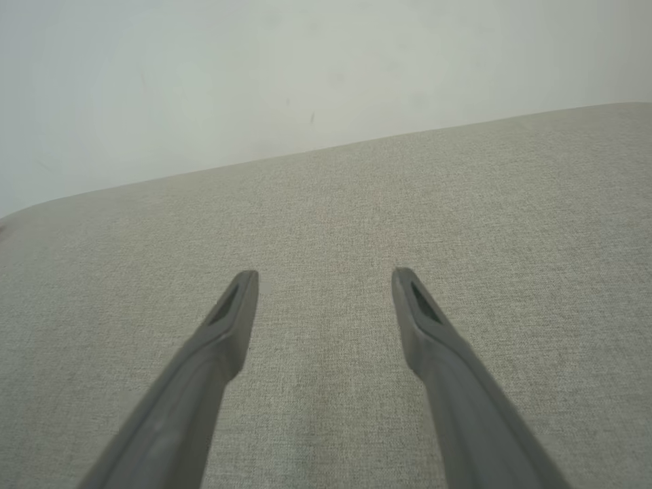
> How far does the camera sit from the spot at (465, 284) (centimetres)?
19.9 cm
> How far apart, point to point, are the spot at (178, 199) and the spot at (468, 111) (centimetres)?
47.7 cm
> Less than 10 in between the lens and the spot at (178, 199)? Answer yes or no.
no
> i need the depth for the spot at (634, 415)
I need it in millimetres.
128 mm
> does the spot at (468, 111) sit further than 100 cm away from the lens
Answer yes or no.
no
